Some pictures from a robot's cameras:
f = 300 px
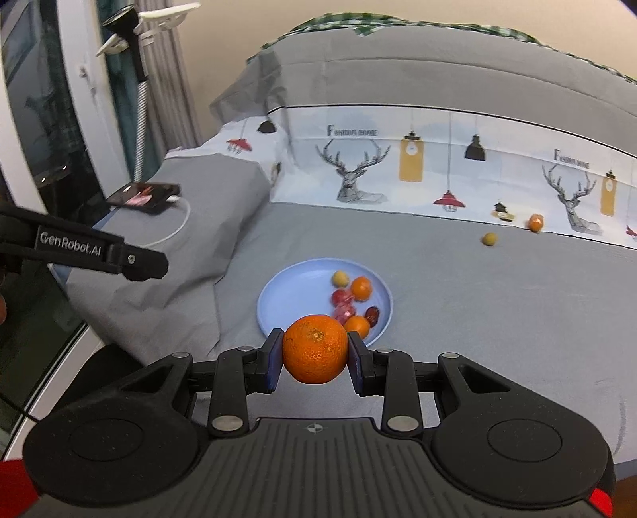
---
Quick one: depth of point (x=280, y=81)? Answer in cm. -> 69.4 cm
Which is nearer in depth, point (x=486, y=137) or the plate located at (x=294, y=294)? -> the plate located at (x=294, y=294)
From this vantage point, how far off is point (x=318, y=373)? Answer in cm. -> 11.6 cm
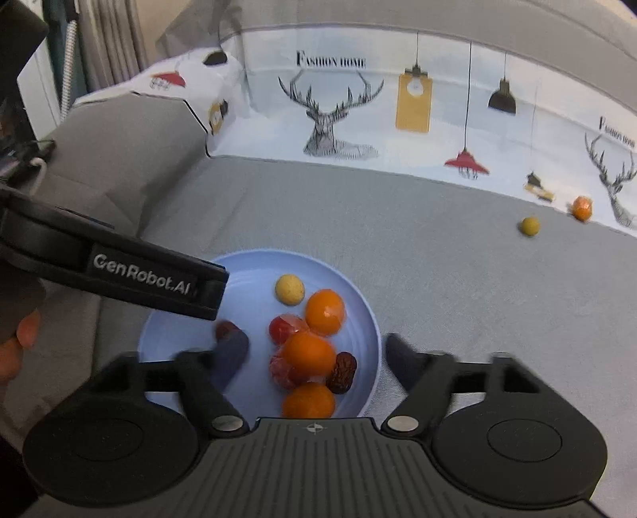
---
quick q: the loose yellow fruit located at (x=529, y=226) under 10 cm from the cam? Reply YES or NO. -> NO
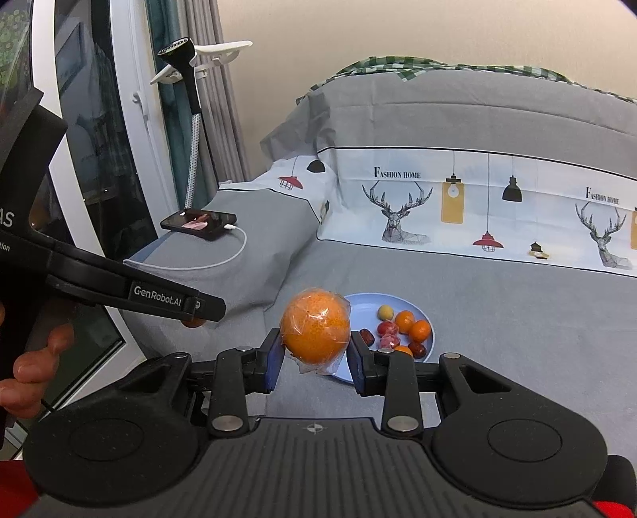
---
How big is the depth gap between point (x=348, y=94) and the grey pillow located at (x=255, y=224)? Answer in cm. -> 18.8 cm
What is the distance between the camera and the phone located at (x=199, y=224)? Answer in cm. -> 52.0 cm
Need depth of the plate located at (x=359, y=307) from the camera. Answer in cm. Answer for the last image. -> 52.5 cm
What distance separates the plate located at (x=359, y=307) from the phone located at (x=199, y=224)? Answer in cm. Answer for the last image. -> 33.0 cm
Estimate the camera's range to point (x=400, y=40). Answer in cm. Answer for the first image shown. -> 56.9 cm
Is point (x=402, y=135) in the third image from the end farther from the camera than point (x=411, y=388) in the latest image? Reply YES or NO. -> YES
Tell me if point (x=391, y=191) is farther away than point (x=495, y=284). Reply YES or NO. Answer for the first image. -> YES
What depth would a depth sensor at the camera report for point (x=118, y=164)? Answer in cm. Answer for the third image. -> 96.5 cm
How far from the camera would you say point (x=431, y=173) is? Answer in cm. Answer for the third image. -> 72.6 cm
